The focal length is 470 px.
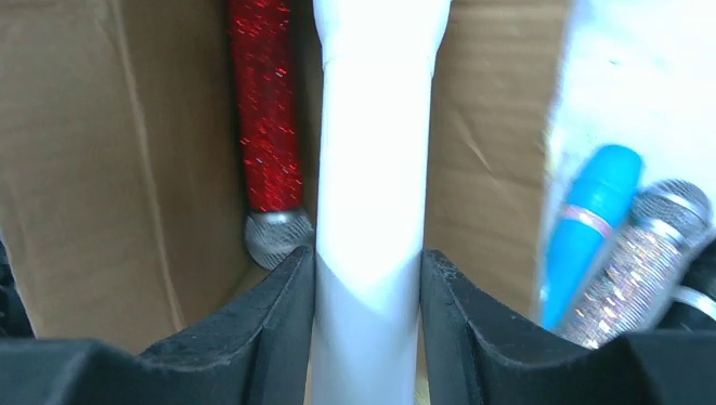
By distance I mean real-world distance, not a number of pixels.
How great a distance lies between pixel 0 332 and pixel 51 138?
208mm

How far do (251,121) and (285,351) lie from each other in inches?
8.74

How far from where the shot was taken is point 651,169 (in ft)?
1.207

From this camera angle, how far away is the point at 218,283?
0.988ft

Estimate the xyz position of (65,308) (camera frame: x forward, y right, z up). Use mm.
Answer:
(196, -120, -43)

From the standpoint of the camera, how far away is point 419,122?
0.134 metres

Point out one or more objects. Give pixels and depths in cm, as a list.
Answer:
- white microphone [368,156]: 12.9 cm
- silver glitter [640,253]: 31.3 cm

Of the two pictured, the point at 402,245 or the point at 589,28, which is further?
the point at 589,28

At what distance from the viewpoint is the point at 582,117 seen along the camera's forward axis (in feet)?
1.288

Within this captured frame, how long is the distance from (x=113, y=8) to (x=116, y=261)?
10.7cm

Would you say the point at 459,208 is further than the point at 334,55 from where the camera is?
Yes

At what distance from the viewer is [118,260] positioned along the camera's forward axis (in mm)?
216

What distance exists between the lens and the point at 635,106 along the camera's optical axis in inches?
15.30

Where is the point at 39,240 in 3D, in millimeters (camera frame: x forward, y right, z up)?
(179, -119, -14)

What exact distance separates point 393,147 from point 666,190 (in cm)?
27.8

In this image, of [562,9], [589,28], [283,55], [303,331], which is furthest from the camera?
[589,28]

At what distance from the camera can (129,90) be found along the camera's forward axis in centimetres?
20.1

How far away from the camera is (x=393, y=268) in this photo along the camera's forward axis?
12.9cm
